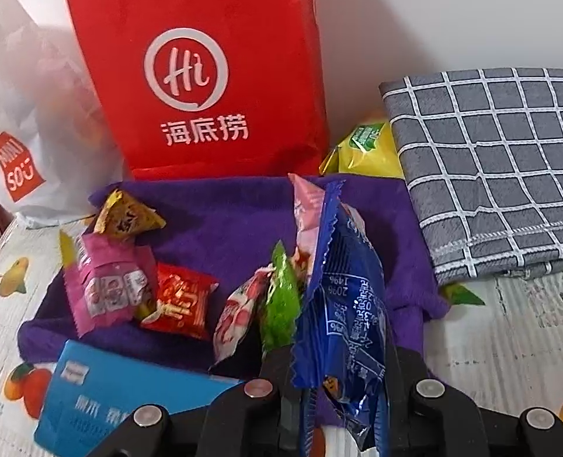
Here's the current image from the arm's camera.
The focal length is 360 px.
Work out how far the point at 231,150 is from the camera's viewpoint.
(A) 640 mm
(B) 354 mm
(B)
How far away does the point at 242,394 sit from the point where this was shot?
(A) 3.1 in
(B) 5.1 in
(A)
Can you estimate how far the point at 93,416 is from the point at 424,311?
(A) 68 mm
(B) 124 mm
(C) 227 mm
(C)
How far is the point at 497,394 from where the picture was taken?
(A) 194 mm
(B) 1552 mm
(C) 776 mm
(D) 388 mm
(A)
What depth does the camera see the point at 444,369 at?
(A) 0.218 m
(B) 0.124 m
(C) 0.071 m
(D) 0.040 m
(A)
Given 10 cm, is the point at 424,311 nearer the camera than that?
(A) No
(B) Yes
(A)
